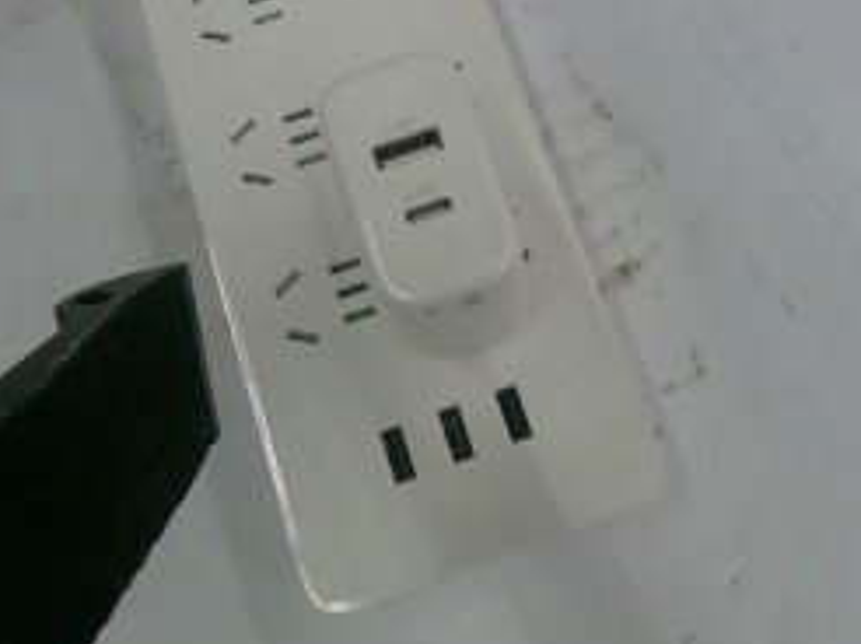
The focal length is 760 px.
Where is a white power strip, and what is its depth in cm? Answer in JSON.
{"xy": [456, 414], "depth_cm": 17.6}
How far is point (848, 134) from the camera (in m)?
0.221
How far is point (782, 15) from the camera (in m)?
0.229
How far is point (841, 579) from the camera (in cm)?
19.6
